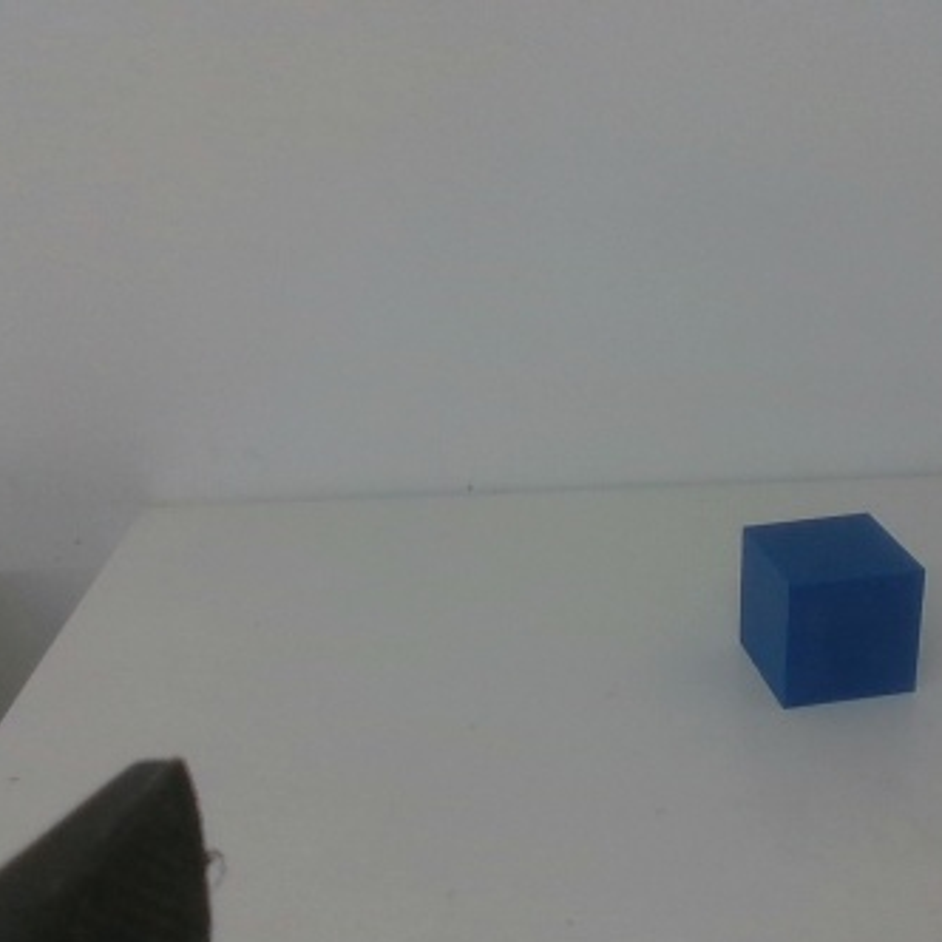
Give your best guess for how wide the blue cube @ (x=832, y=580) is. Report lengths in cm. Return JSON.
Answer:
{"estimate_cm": 6.7}
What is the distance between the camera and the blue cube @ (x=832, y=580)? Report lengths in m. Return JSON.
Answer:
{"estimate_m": 0.444}
